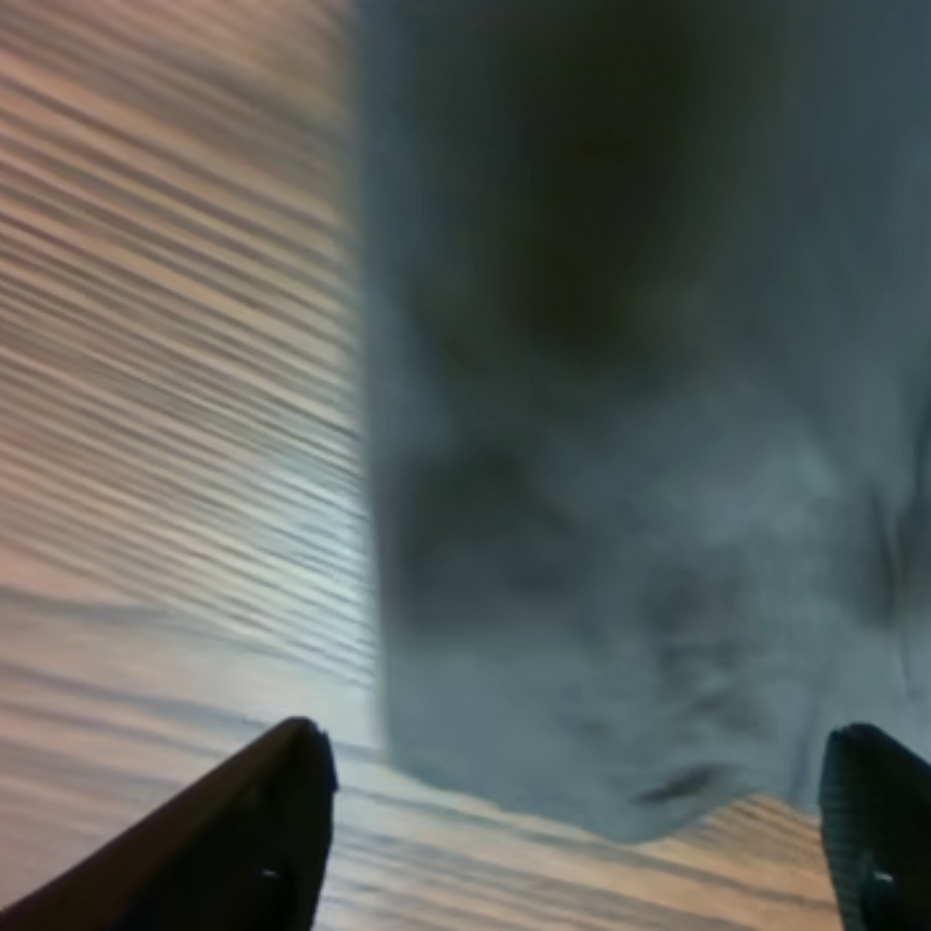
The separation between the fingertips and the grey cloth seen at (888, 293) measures 77 millimeters.
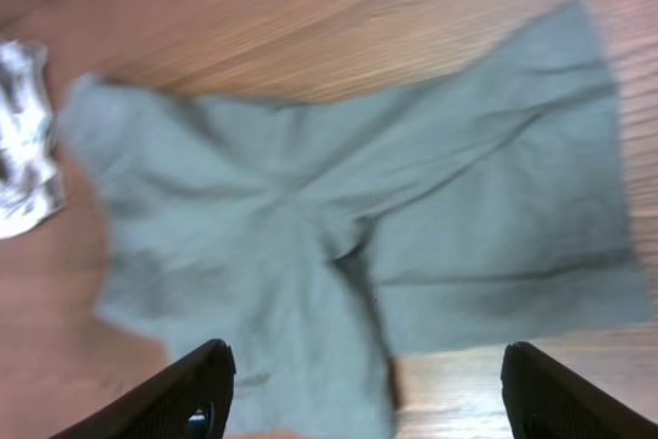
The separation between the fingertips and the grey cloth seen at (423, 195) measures 271 millimeters.
